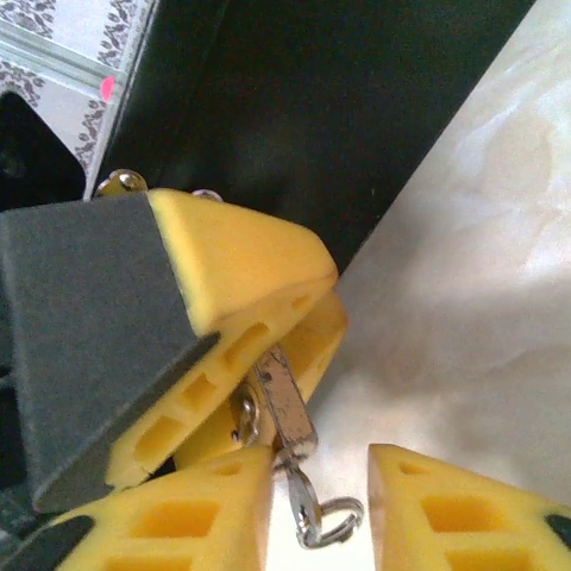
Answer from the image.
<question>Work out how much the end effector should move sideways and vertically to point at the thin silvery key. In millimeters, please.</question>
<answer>left: 5; up: 1</answer>
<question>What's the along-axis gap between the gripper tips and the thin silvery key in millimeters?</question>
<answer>7</answer>
